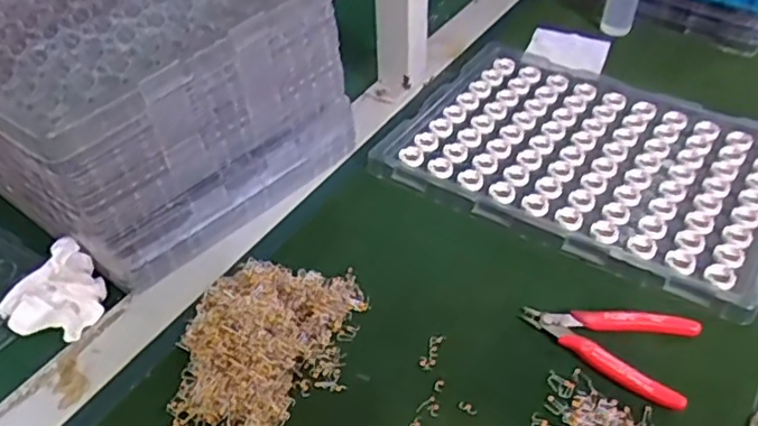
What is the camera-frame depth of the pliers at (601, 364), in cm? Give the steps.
Opposite edges: (525, 307), (692, 336)
True size across the view ≈ 12.3 cm
Size in pixels = sqrt((692 - 525)^2 + (336 - 307)^2) = 169 px
Focal length ≈ 680 px
Depth = focal length * true size / size in pixels = 680 * 12.3 / 169 = 49.5 cm
